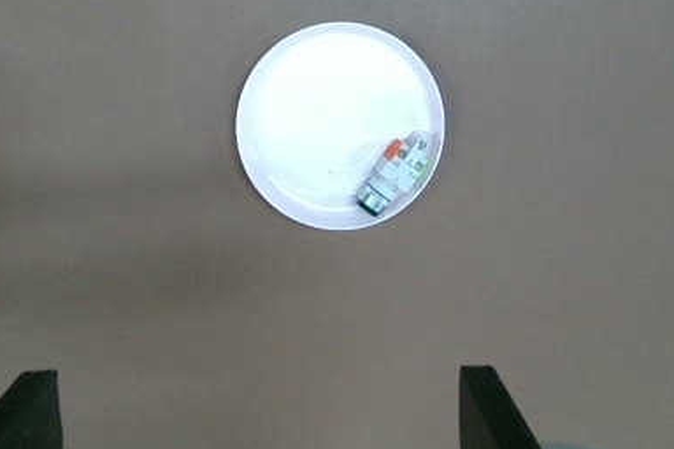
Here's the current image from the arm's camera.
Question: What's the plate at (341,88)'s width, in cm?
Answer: That'd be about 18.4 centimetres.

